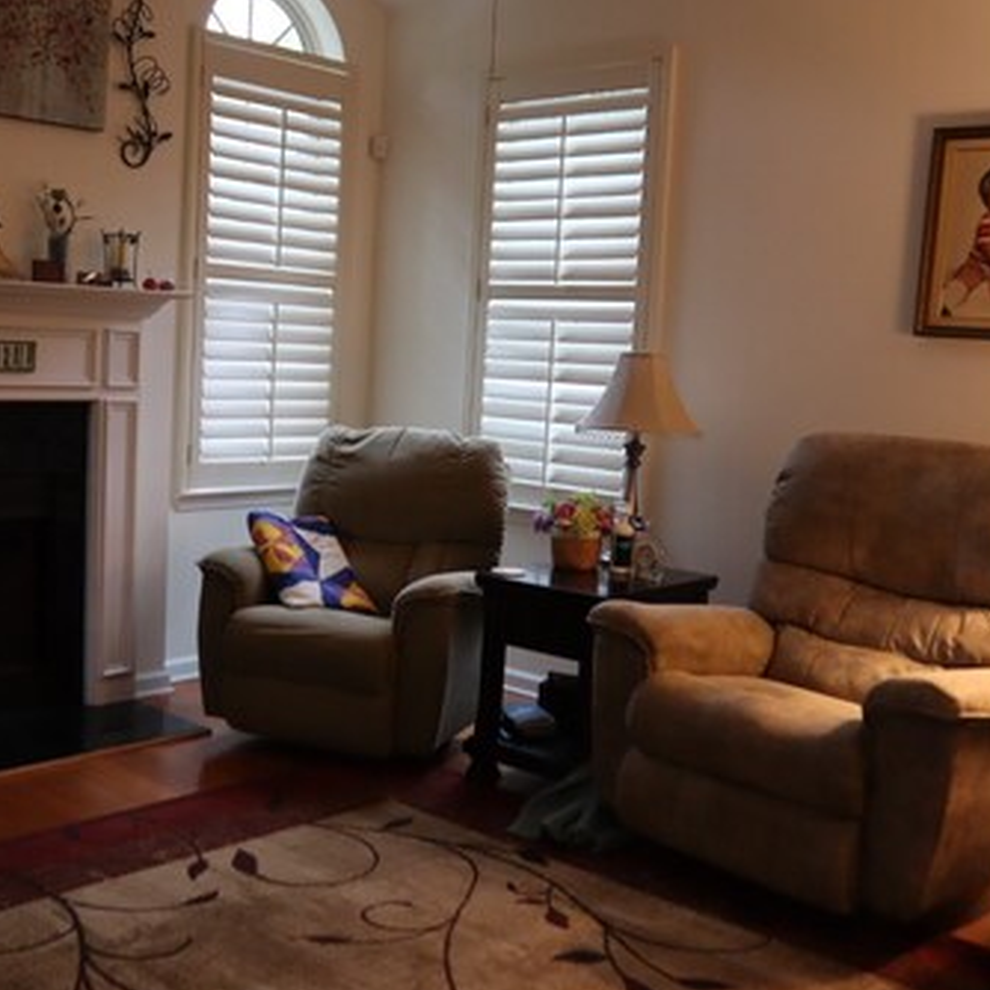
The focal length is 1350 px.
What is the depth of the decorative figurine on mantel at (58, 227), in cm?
419.1
